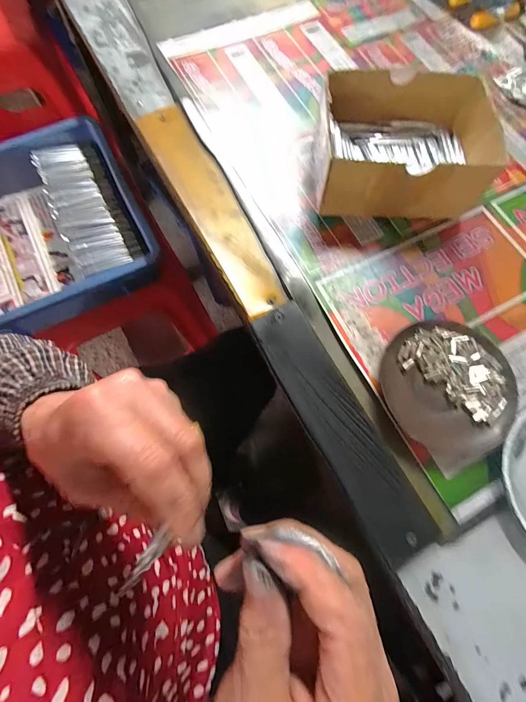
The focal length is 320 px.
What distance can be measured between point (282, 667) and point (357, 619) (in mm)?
35

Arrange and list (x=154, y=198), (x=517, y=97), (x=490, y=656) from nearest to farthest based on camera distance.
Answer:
1. (x=490, y=656)
2. (x=517, y=97)
3. (x=154, y=198)

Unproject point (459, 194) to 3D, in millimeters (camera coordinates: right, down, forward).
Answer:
(193, -153, 315)

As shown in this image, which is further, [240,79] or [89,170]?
[89,170]

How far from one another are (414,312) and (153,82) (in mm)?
420

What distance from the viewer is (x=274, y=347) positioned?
0.291 meters

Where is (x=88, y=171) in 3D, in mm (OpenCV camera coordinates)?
(-270, -277, 496)

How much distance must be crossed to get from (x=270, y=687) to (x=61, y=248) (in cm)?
58.4

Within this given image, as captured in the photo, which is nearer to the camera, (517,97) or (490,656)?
(490,656)

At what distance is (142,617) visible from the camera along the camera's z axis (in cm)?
23.9

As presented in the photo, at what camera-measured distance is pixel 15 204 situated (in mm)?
531

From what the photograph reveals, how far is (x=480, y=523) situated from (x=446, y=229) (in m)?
0.284

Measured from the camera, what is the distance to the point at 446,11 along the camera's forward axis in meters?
0.457

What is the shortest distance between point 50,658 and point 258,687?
14.1 centimetres

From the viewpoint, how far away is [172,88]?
397 mm

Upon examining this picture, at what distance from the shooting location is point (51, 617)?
0.631 feet

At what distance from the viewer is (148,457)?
0.137m

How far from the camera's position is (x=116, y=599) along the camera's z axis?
226mm

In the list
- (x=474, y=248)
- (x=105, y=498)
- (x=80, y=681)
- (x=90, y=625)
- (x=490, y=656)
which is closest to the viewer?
(x=105, y=498)

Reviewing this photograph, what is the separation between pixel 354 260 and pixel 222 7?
1.451 feet

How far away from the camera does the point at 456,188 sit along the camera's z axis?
30.7 cm

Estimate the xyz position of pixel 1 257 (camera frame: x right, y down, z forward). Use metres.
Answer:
(-0.410, -0.146, 0.504)

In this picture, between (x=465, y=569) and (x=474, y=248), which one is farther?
(x=474, y=248)
